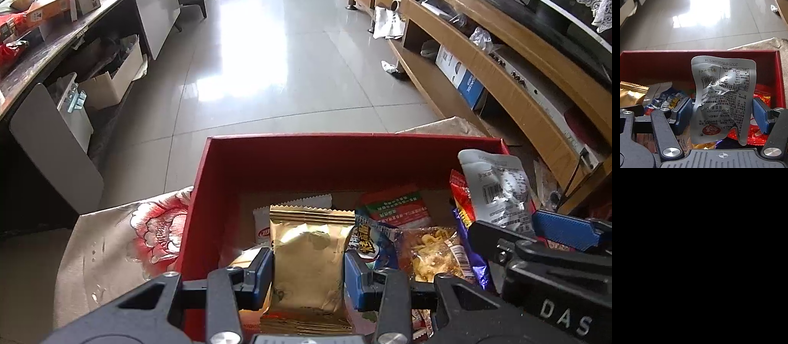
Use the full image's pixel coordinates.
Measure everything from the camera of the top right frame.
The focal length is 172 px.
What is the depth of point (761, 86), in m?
0.225
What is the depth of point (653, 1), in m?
1.183
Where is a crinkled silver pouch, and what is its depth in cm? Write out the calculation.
Pixel: (723, 88)
Edges: (722, 140), (723, 58)
Size in pixels = √((723 − 722)² + (140 − 58)²) = 82 px
Real size ≈ 7.0 cm
Depth = focal length × real size / size in pixels = 172 × 7.0 / 82 = 14.7 cm
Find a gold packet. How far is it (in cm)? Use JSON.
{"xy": [631, 93], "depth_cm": 19.0}
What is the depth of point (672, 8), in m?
1.064
